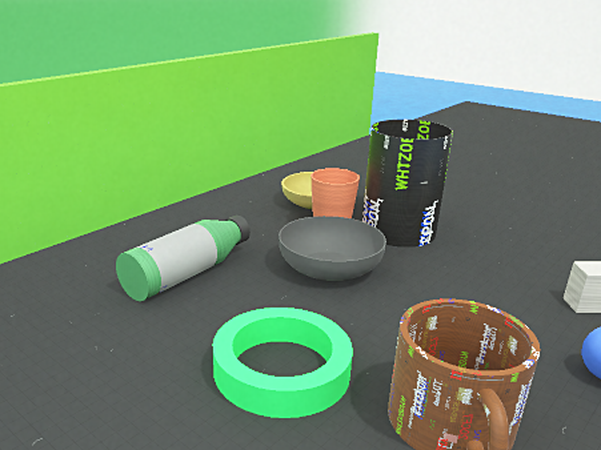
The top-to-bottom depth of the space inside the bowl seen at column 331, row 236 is 3.3 cm.
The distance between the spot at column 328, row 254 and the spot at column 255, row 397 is 25.3 cm.
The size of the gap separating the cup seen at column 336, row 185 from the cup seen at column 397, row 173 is 0.9 cm.
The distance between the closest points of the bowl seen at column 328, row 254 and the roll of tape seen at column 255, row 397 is 7.1 cm.
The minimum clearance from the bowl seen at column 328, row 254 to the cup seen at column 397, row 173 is 3.3 cm.
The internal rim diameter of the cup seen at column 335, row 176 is 5.2 cm.
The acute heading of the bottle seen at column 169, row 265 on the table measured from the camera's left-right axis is 53°.
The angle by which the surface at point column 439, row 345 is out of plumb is 0°.
